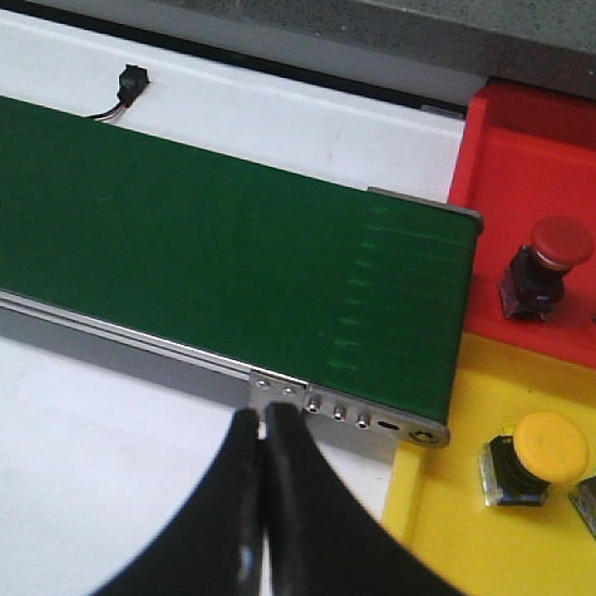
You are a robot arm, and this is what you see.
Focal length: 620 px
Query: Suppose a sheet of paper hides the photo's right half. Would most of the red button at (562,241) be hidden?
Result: yes
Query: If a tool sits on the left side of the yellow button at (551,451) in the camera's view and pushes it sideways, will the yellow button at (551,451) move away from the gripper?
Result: yes
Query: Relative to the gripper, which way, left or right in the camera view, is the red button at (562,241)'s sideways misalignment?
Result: right
